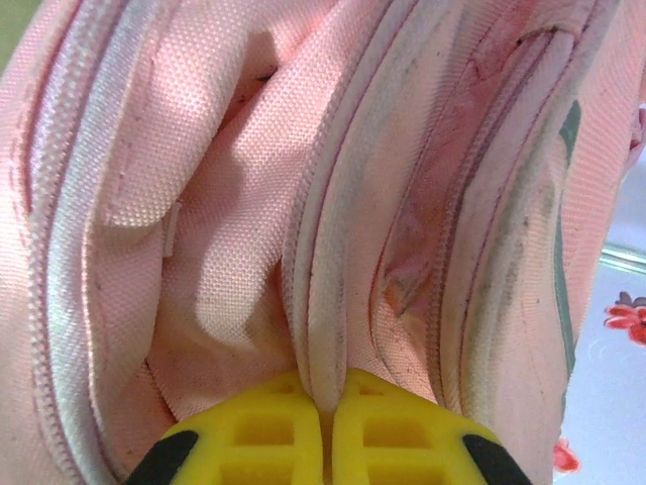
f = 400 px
Question: Please report the distance between the lens and pixel (193, 256). Measure in inches. Digits only.
Answer: 3.3

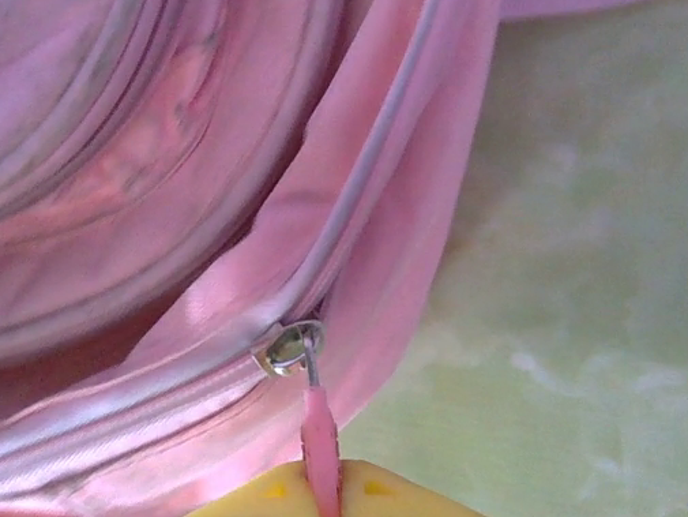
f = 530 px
Question: Please report the distance between the lens and pixel (57, 368). Measure in inches. Digits only.
Answer: 6.0

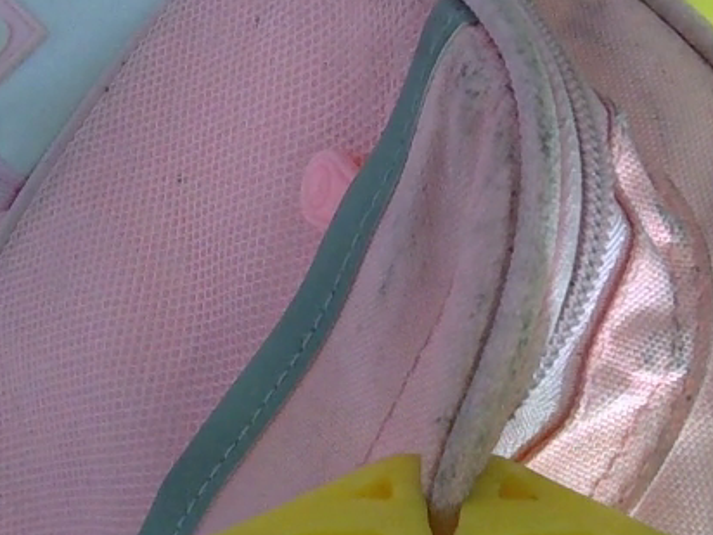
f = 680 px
Question: Please report the distance between the lens and pixel (547, 161). Measure in inches. Digits only.
Answer: 3.2

